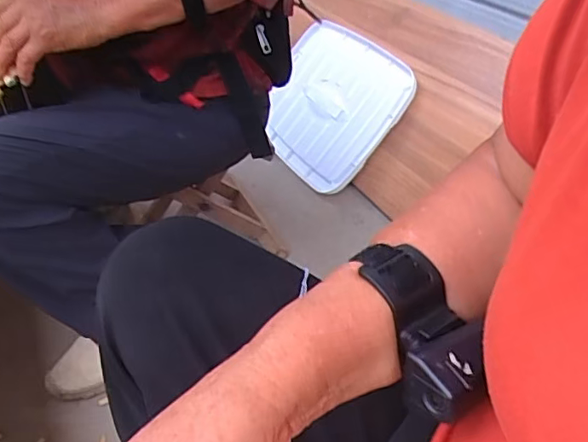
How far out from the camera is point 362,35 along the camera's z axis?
3.963 ft

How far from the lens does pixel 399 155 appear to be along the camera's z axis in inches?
41.69

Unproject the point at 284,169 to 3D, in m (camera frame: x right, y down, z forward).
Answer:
(-0.022, -0.115, 1.197)

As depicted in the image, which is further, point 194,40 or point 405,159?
point 405,159

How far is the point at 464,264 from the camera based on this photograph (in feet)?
0.97

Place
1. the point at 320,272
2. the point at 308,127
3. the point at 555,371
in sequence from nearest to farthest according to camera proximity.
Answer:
the point at 555,371 < the point at 320,272 < the point at 308,127

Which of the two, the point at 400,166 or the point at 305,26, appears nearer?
the point at 400,166

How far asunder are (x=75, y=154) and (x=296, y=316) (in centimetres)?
45.4

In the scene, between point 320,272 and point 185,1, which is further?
point 320,272

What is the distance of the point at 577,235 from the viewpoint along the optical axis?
0.18 m

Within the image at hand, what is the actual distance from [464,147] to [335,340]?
789 millimetres

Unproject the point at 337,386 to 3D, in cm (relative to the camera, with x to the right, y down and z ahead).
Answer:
(2.2, 8.2, 26.7)

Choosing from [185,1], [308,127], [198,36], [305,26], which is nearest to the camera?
[185,1]

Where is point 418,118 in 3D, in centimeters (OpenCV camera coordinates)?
(24.2, -19.9, 104.4)

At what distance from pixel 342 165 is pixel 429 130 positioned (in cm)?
19.6

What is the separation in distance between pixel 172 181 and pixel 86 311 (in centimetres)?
20.6

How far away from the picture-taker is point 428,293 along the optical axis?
11.12 inches

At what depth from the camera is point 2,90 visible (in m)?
0.60

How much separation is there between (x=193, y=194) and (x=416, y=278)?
0.67 m

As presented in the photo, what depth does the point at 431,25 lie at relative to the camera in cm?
106.6

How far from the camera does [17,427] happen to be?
2.430ft

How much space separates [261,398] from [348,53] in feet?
3.65

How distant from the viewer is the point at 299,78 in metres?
1.32
